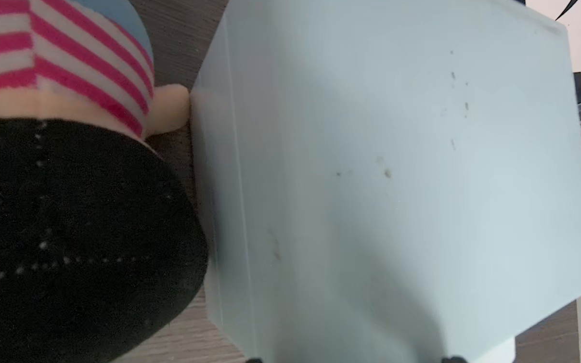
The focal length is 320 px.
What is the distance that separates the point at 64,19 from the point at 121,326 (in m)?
0.113

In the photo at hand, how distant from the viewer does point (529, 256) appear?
0.119 meters

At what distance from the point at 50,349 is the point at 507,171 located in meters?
0.170

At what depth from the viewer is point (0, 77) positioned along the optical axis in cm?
13.7

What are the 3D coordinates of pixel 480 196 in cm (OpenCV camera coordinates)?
(6.9, 0.5, 10.7)

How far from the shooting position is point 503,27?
0.430ft

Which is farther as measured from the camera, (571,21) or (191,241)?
(571,21)

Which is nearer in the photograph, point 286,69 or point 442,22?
point 286,69

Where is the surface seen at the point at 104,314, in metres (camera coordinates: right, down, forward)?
(-0.061, 0.042, 0.120)

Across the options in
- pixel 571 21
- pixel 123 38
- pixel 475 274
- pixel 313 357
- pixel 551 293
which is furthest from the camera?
pixel 571 21

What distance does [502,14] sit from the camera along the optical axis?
132 millimetres

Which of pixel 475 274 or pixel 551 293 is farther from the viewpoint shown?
pixel 551 293

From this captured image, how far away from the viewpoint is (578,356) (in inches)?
16.72

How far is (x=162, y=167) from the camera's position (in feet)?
0.497

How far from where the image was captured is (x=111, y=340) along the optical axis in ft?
0.408

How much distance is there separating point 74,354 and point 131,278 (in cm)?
2.7

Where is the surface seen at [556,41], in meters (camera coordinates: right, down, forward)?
(0.142, -0.070, 0.153)

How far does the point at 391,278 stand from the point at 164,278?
0.293ft

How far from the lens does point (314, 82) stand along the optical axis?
8.7 centimetres

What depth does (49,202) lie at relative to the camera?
0.116 meters

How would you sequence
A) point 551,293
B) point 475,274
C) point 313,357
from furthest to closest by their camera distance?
point 551,293, point 475,274, point 313,357

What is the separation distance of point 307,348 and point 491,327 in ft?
0.223

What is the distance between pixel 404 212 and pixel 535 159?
0.289ft
